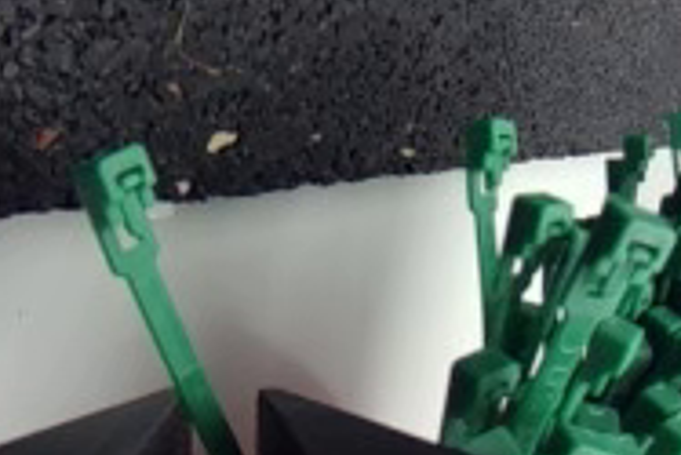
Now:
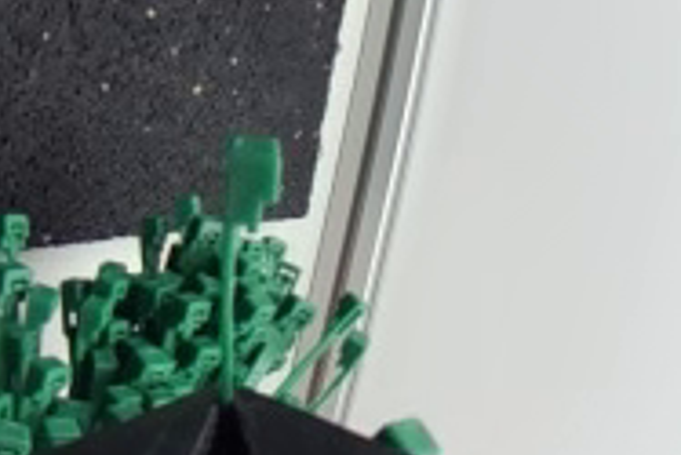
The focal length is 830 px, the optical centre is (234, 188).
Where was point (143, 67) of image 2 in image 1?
out of view
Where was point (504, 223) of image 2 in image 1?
out of view
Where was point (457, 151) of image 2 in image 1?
out of view
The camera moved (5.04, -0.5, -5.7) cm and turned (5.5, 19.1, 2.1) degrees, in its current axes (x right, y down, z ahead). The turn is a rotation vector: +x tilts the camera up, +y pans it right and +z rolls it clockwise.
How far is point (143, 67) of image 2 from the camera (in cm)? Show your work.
In image 1: out of view, so can't triangulate
Depth by eye ≈ 29.0 cm
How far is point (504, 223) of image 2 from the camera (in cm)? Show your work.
In image 1: out of view, so can't triangulate
Depth by eye ≈ 53.9 cm
